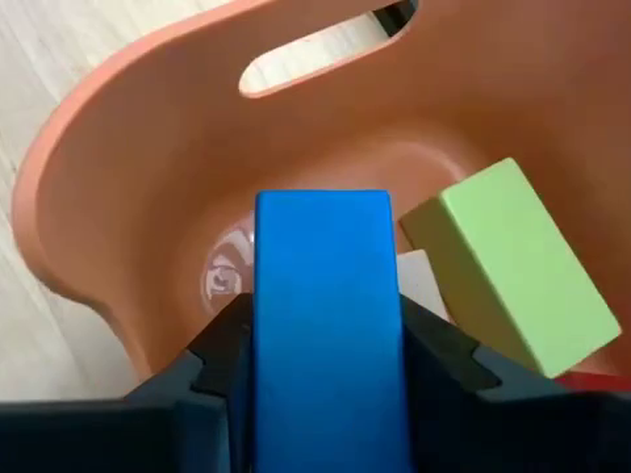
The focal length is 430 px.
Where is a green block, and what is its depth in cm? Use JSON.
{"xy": [514, 263], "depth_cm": 11.8}
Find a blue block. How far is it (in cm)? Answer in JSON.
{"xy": [325, 315], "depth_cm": 8.1}
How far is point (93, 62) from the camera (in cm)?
14.9
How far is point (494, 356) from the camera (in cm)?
7.2
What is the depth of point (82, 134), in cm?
7.4
